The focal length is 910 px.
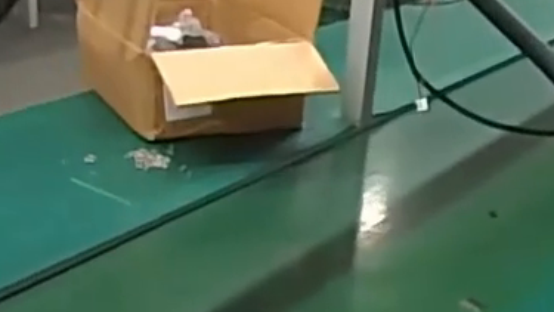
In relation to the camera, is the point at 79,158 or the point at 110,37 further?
the point at 110,37

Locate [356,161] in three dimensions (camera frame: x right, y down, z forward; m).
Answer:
(0.119, 0.009, 1.360)

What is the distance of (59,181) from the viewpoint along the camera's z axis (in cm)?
111.9

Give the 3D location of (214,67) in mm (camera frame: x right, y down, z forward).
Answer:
(-85, -122, 1244)

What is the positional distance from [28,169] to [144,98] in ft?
0.628

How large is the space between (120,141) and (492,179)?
53.7cm

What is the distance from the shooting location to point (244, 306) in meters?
0.873

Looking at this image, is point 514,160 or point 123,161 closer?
point 123,161

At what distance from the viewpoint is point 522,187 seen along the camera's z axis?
50.89 inches

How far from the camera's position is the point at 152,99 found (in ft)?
4.065

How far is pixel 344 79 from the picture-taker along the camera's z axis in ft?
4.569

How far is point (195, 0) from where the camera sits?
1.585 m

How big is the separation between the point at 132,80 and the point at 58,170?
188 millimetres

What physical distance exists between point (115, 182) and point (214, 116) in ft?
0.665

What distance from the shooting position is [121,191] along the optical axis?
1.108 metres

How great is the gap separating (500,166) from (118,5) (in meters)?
0.622

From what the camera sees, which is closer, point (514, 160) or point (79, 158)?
point (79, 158)

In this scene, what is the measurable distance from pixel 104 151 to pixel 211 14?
480 mm

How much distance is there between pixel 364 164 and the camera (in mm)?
1361

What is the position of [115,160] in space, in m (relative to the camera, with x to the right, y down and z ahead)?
(-0.212, 0.006, 1.186)

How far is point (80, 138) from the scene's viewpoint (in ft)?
4.087
